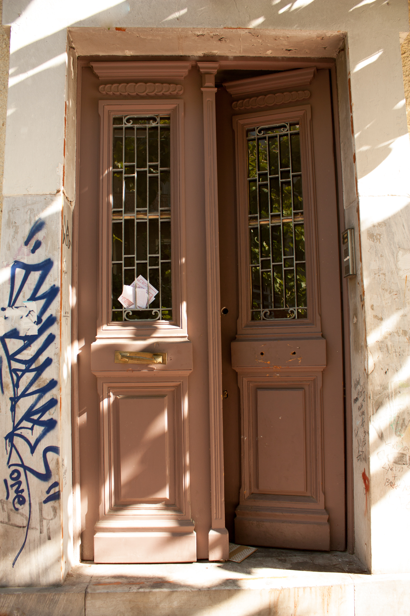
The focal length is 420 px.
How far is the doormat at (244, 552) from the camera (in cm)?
285.4
